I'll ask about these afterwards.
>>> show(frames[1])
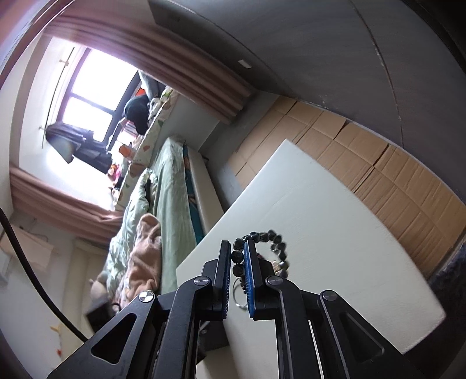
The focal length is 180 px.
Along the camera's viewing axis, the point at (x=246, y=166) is 1171 mm out.
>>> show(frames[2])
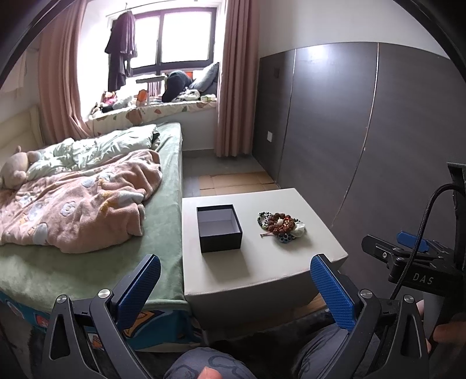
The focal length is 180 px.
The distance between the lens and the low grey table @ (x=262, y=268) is 401 mm.
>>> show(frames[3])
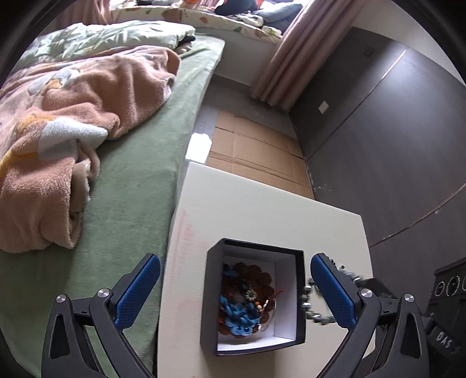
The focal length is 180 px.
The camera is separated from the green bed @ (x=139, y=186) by 219 mm.
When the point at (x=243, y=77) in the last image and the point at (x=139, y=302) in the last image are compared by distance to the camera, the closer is the point at (x=139, y=302) in the last image.
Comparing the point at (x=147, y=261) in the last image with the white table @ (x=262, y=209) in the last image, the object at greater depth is the white table @ (x=262, y=209) in the last image.
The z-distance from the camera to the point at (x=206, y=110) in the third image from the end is 1367 mm.
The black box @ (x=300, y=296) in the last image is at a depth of 176 mm.
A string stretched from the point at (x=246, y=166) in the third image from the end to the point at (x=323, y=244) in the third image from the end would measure 1016 mm.
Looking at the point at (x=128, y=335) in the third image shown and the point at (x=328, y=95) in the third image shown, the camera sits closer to the point at (x=128, y=335) in the third image shown.
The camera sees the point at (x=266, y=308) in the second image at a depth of 500 mm.
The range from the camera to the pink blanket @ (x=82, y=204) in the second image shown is 412 mm.
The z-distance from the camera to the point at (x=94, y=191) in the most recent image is 184 mm.
